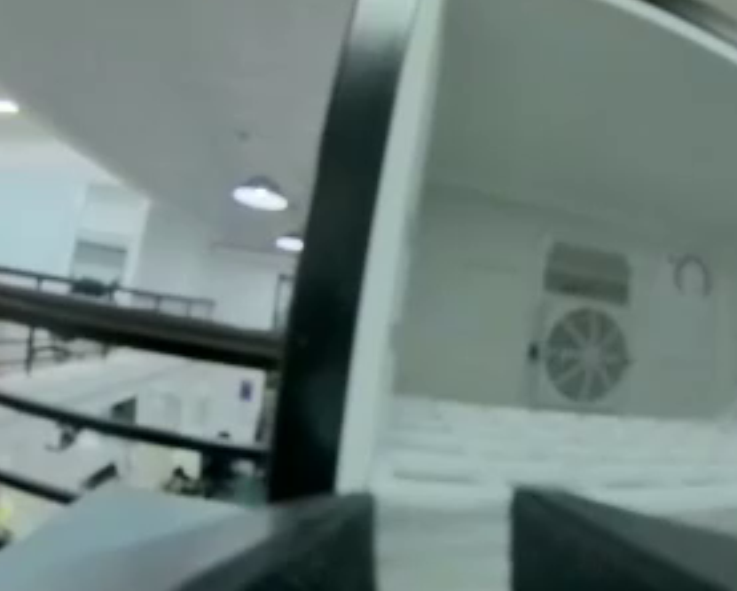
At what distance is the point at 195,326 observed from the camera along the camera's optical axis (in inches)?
27.30

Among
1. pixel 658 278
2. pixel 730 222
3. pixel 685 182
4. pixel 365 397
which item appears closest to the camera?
pixel 365 397

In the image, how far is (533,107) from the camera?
0.644 ft

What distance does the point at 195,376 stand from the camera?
14.943 ft

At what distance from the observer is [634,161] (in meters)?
0.217

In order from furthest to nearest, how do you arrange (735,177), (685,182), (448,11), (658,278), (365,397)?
(658,278), (685,182), (735,177), (448,11), (365,397)

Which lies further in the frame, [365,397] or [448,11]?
[448,11]

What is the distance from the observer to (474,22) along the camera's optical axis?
0.150 m

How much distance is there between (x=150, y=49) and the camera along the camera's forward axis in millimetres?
2803

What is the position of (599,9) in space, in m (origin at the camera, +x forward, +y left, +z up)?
(0.126, -0.091, 0.120)

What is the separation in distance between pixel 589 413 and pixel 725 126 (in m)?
0.246

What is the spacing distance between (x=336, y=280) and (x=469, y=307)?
221 millimetres

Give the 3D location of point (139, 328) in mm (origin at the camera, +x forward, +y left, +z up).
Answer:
(670, 400, -57)

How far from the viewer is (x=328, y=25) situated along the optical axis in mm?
2787

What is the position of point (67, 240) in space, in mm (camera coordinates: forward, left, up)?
(4014, 3331, 590)

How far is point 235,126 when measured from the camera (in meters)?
4.051

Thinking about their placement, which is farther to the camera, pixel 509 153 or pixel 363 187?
pixel 509 153

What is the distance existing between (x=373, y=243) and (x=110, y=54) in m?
3.801

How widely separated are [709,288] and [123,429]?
948 mm

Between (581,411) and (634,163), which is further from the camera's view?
(581,411)

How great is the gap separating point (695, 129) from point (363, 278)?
0.210 m

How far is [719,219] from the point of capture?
25.2cm

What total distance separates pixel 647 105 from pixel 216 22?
11.677 feet
